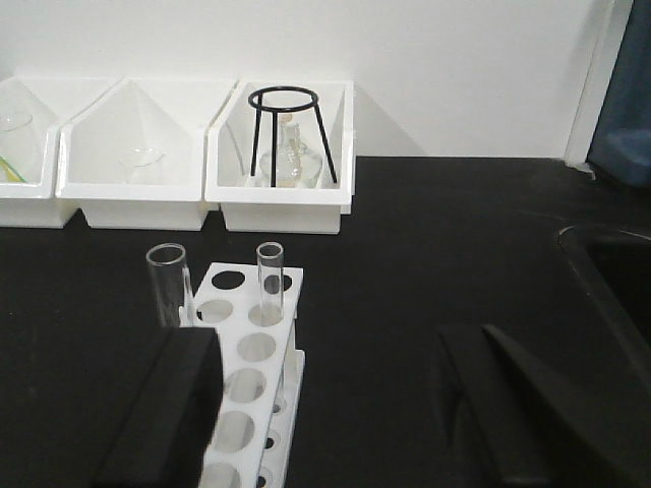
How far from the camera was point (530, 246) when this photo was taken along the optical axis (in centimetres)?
55.2

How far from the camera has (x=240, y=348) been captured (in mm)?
301

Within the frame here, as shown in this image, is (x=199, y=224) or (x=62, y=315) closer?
(x=62, y=315)

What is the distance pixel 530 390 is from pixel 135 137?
689 millimetres

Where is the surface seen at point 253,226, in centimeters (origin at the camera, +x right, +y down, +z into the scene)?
(-8.0, -0.2, 56.8)

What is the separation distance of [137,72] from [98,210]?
234mm

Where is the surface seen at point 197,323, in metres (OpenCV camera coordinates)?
(-0.076, 0.058, 0.305)

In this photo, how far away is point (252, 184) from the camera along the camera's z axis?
653mm

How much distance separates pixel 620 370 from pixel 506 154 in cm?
39.8

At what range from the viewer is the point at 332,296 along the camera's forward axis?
19.05 inches

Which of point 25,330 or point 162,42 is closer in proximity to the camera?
point 25,330

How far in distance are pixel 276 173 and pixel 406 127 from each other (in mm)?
238

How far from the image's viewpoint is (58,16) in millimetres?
659

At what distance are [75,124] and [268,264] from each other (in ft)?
1.232

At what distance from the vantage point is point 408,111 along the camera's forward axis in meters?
0.708

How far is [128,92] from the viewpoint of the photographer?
0.678 metres

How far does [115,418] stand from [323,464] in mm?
293

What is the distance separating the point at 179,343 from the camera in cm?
10.1

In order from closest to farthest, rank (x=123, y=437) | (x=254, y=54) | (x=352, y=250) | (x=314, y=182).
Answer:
(x=123, y=437) → (x=352, y=250) → (x=314, y=182) → (x=254, y=54)

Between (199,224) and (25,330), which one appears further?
(199,224)

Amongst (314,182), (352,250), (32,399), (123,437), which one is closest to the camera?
(123,437)

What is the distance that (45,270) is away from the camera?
0.517 m

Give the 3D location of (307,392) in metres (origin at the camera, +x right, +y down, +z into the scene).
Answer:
(-0.013, 0.127, 0.389)
